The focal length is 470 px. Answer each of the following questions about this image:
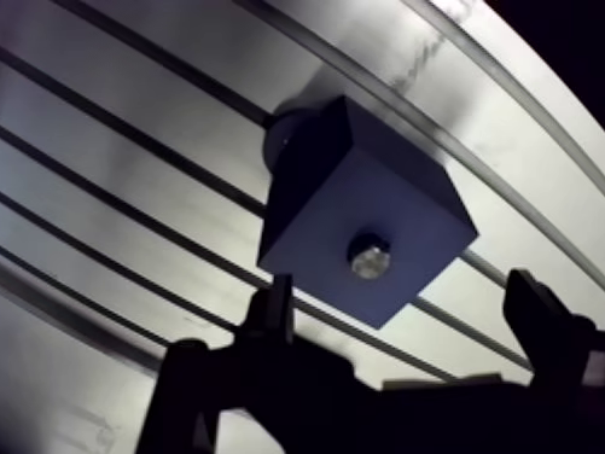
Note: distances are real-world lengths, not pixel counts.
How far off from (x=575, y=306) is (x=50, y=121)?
39.9 centimetres

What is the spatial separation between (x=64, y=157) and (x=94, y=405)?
0.823 feet

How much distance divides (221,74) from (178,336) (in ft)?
0.677

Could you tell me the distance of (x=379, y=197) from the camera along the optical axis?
19.2 cm

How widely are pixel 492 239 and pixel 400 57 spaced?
13.6cm

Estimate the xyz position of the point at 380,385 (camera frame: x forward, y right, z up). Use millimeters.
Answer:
(372, 66, -134)

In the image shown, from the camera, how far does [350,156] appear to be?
18.3 centimetres

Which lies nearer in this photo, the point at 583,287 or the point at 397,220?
the point at 397,220

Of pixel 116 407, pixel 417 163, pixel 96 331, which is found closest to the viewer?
pixel 417 163

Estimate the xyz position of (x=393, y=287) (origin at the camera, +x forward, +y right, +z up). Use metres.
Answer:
(0.219, 0.043, -0.029)

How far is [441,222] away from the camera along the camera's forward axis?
0.199 m

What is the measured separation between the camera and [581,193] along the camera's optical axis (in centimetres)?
26.5

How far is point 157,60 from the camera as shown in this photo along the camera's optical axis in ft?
0.760

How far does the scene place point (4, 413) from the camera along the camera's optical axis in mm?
417

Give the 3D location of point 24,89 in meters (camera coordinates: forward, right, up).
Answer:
(0.236, -0.169, 0.083)

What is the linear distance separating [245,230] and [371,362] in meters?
0.154

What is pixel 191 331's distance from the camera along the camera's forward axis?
341 mm

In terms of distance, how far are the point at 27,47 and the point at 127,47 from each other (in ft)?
0.219

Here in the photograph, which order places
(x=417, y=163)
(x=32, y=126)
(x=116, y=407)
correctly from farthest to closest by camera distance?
(x=116, y=407)
(x=32, y=126)
(x=417, y=163)

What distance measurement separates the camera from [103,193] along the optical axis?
28.1 cm

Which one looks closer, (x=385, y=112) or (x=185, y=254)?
(x=385, y=112)

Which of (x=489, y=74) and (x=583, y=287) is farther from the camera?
(x=583, y=287)

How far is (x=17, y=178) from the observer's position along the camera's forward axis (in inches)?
10.60
